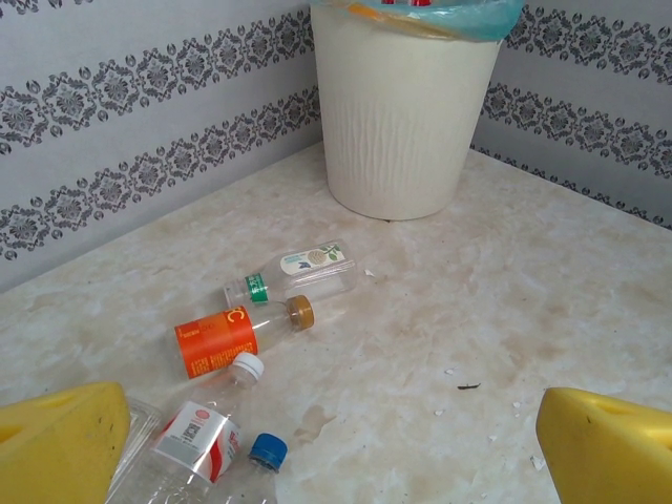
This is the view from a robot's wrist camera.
Of the bin @ x=404, y=116 and the white cap @ x=249, y=365, the one in front from the camera's view is the white cap.
The estimated depth of pixel x=186, y=259 from the camera is 59.4 centimetres.
The orange-labelled bottle @ x=215, y=341 has a depth from the camera of 42.4 centimetres.
